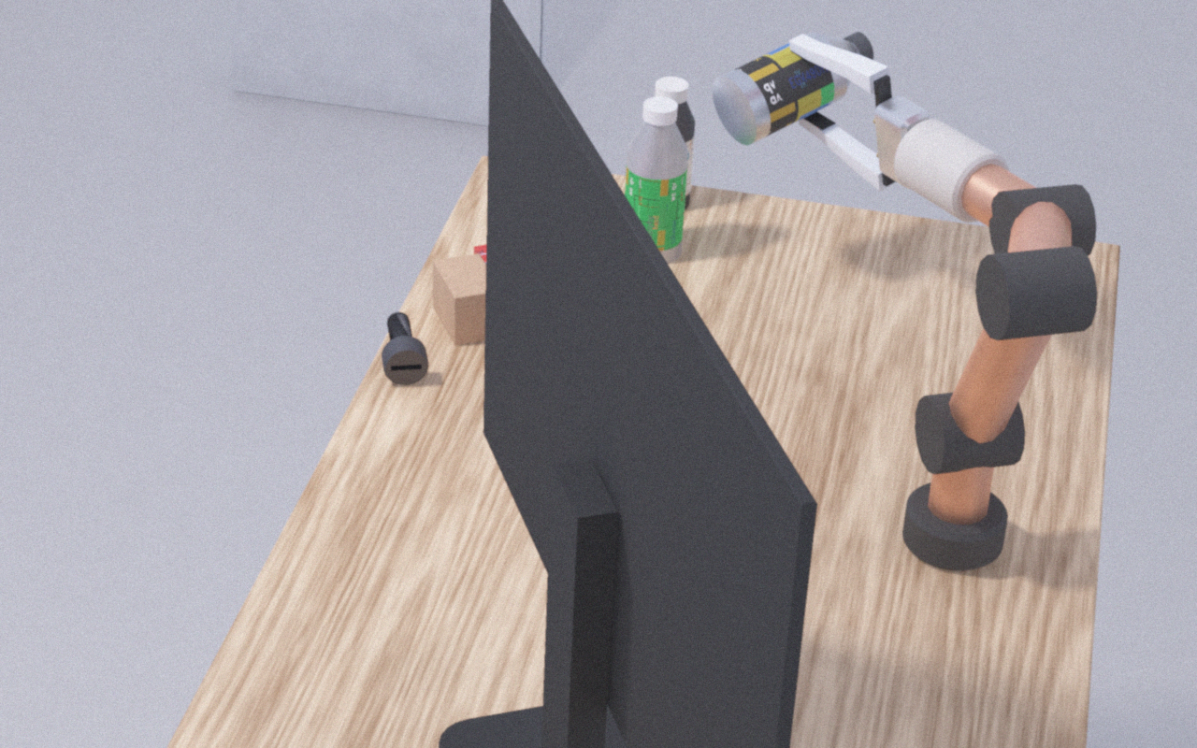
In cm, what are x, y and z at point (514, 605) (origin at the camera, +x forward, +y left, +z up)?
(179.8, 6.2, -17.2)

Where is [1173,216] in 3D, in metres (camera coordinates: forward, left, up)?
(4.165, -0.986, 0.270)

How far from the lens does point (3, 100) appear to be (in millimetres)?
4342

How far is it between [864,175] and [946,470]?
0.367 meters

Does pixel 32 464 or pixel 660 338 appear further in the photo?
pixel 32 464

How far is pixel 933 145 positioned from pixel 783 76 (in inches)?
7.10

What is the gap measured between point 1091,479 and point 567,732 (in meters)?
0.619

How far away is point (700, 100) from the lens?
4450mm

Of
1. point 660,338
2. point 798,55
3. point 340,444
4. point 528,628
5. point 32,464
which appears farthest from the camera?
point 32,464

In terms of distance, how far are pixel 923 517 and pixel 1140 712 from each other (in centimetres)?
136.6

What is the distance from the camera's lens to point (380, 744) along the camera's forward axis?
1.668 m

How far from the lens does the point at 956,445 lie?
1.791 metres

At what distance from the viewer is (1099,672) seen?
10.376 feet

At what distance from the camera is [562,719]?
1.533 metres

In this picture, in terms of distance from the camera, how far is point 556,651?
4.997 ft

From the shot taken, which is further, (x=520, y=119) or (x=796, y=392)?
(x=796, y=392)

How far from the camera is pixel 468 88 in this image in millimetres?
4296
